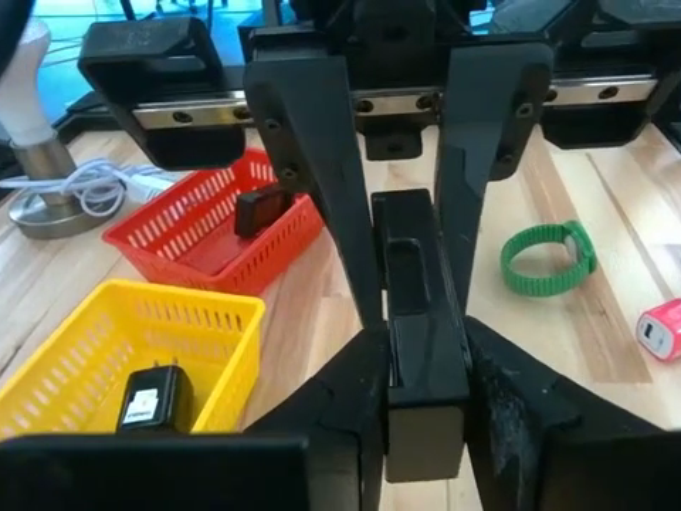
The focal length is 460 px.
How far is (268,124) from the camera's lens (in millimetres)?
139

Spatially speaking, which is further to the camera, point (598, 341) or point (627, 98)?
point (598, 341)

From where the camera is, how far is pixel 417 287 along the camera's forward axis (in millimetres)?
101

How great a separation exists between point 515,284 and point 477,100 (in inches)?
9.30

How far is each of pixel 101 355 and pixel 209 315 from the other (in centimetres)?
7.3

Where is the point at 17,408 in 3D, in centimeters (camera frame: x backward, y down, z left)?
(-25.3, 8.0, 16.8)

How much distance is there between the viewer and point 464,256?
0.118 m

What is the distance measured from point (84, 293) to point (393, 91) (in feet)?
1.097

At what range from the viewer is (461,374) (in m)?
0.084

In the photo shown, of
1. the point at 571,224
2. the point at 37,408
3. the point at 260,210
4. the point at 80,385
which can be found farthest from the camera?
the point at 260,210

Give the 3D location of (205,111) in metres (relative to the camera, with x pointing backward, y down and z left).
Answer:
(-0.154, -0.047, 0.044)

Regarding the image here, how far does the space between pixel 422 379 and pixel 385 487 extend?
188 mm

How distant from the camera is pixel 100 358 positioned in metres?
0.299

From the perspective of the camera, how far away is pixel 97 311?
0.297 m

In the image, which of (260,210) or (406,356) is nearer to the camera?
(406,356)

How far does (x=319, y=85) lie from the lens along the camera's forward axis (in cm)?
12.5

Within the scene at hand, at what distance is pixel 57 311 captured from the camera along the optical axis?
1.221 ft

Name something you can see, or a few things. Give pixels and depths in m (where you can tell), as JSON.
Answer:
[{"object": "yellow basket", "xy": [10, 426]}, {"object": "black charger", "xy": [152, 400], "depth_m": 0.259}, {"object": "green ring", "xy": [549, 260]}, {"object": "red basket", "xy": [152, 249]}]
